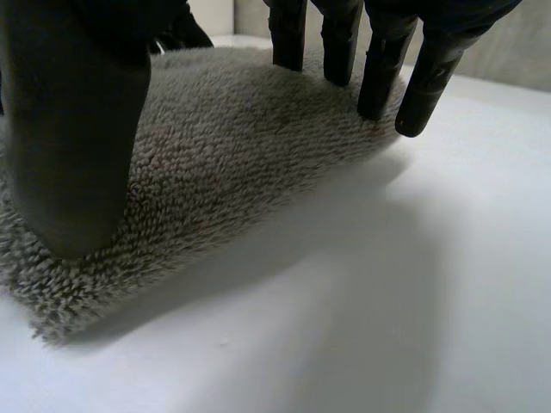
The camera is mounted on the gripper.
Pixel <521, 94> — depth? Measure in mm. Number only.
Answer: 474
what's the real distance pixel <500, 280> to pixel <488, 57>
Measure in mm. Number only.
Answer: 469
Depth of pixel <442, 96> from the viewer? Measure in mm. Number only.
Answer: 457
